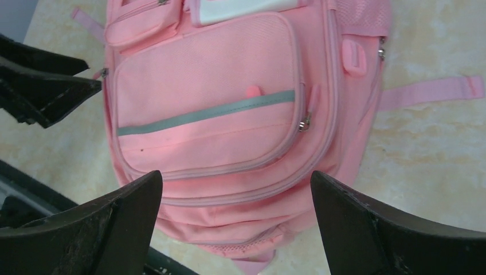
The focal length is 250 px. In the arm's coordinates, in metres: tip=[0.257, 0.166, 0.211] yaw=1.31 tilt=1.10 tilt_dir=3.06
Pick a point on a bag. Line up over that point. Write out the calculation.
Bag: pixel (245, 98)
Where the gripper would land: (267, 179)
Error right in the image ≈ -0.015 m
Error up in the image ≈ 0.072 m
Image right, in the arm's axes = (cos(yaw), sin(yaw)) = (cos(1.31), sin(1.31)) = (0.258, 0.966)
Image up, in the arm's axes = (-sin(yaw), cos(yaw)) = (-0.966, 0.258)
Move = error right * image right + error up * image up = -0.015 * (0.258, 0.966) + 0.072 * (-0.966, 0.258) = (-0.073, 0.004) m
New position = tip + move = (0.257, 0.166) + (-0.073, 0.004) = (0.184, 0.170) m
Length of the move = sqrt((-0.073)^2 + 0.004^2) = 0.073 m
Lined up before moving (within 0.02 m)? 0.073 >= 0.02, so no
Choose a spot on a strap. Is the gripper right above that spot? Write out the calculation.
Strap: pixel (463, 87)
Where the gripper would land: (267, 179)
Error right in the image ≈ 0.208 m
Error up in the image ≈ 0.108 m
Image right, in the arm's axes = (cos(yaw), sin(yaw)) = (cos(1.31), sin(1.31)) = (0.258, 0.966)
Image up, in the arm's axes = (-sin(yaw), cos(yaw)) = (-0.966, 0.258)
Move = error right * image right + error up * image up = 0.208 * (0.258, 0.966) + 0.108 * (-0.966, 0.258) = (-0.051, 0.229) m
New position = tip + move = (0.257, 0.166) + (-0.051, 0.229) = (0.206, 0.395) m
Length of the move = sqrt((-0.051)^2 + 0.229^2) = 0.235 m
Lined up (within 0.02 m)? 0.235 >= 0.02, so no
